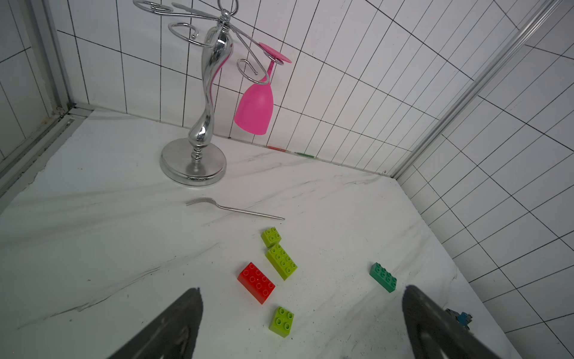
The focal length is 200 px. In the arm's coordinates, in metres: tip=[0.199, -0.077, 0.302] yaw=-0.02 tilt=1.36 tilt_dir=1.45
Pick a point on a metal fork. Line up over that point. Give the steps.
Metal fork: pixel (208, 199)
Going straight down, the gripper lands: below the picture
Error right in the picture ≈ -0.085 m
Error up in the picture ≈ 0.274 m
Picture right, in the arm's axes = (cos(yaw), sin(yaw)) = (cos(-0.02), sin(-0.02)) = (1.000, -0.020)
Picture up, in the arm's axes = (-sin(yaw), cos(yaw)) = (0.020, 1.000)
Move = error right * picture right + error up * picture up = -0.085 * (1.000, -0.020) + 0.274 * (0.020, 1.000) = (-0.080, 0.276) m
New position = tip + move = (0.199, -0.077) + (-0.080, 0.276) = (0.119, 0.199) m
Distance to move = sqrt((-0.080)^2 + 0.276^2) = 0.287 m
Lined up already (within 0.02 m)? 0.287 >= 0.02, so no
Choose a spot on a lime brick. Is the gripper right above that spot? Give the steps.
Lime brick: pixel (276, 255)
Going straight down, the gripper lands: below the picture
Error right in the picture ≈ 0.079 m
Error up in the picture ≈ 0.184 m
Picture right, in the arm's axes = (cos(yaw), sin(yaw)) = (cos(-0.02), sin(-0.02)) = (1.000, -0.020)
Picture up, in the arm's axes = (-sin(yaw), cos(yaw)) = (0.020, 1.000)
Move = error right * picture right + error up * picture up = 0.079 * (1.000, -0.020) + 0.184 * (0.020, 1.000) = (0.083, 0.182) m
New position = tip + move = (0.199, -0.077) + (0.083, 0.182) = (0.282, 0.105) m
Distance to move = sqrt(0.083^2 + 0.182^2) = 0.200 m
Lined up (within 0.02 m)? 0.200 >= 0.02, so no
